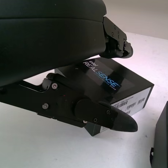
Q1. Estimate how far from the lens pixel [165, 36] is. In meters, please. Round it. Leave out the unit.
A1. 0.41

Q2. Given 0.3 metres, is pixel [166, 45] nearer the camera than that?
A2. no

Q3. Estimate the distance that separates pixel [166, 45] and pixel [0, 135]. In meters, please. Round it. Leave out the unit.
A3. 0.39

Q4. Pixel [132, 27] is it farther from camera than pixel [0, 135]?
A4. yes

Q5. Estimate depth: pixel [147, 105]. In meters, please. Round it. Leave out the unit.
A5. 0.17

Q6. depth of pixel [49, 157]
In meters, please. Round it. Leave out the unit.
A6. 0.11

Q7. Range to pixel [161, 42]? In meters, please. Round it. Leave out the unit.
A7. 0.37

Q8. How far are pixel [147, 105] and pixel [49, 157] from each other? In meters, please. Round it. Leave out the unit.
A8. 0.12

